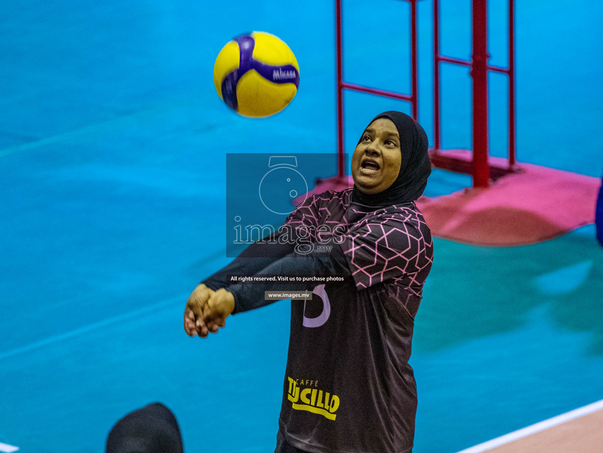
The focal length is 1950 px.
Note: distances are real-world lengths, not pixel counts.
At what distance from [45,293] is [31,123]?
8.31m

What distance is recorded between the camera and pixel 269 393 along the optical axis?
41.8ft

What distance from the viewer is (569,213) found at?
1731 centimetres

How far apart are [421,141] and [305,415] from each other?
1.11 metres

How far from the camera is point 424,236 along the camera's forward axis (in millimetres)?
6871

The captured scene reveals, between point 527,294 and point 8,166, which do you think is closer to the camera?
point 527,294

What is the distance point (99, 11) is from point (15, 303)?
16.8 meters

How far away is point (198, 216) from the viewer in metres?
18.4

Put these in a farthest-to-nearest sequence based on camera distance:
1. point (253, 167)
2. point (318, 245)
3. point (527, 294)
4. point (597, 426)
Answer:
1. point (253, 167)
2. point (527, 294)
3. point (597, 426)
4. point (318, 245)

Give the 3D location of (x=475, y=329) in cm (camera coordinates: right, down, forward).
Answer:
(126, 74, 1408)

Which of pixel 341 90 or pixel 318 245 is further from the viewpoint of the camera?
pixel 341 90

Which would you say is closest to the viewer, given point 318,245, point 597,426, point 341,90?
point 318,245

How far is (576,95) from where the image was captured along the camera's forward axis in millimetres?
23791

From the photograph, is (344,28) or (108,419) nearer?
(108,419)

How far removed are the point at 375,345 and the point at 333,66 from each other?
19.8 meters

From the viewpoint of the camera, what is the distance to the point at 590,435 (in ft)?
36.5

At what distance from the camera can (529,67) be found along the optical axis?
2584 centimetres

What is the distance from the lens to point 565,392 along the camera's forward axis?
40.9ft

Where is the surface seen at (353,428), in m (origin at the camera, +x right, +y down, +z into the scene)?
(0.19, 0.75, 7.19)

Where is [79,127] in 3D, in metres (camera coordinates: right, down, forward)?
(-2.67, -1.19, 23.36)

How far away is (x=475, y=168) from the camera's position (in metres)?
18.0

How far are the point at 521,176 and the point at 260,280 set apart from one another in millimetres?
12303

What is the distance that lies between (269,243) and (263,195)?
12112 millimetres
